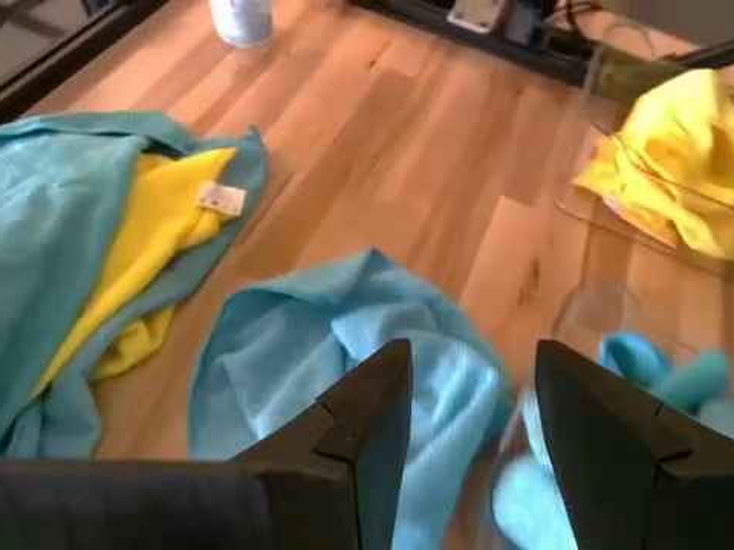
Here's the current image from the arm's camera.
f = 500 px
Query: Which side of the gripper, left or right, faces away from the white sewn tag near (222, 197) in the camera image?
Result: right
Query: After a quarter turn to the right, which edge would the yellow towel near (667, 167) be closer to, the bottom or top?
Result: bottom
